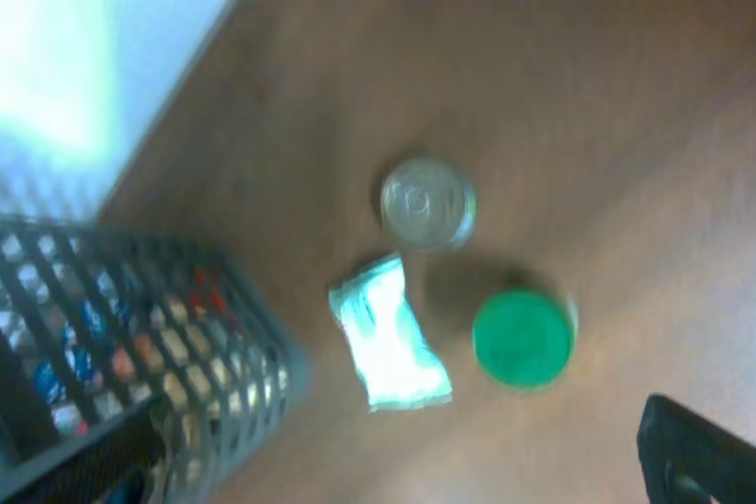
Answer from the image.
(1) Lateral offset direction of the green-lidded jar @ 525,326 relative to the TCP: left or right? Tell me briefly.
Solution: Hmm, right.
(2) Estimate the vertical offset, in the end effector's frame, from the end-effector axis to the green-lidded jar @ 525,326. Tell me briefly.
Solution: Move the gripper 0.099 m down.
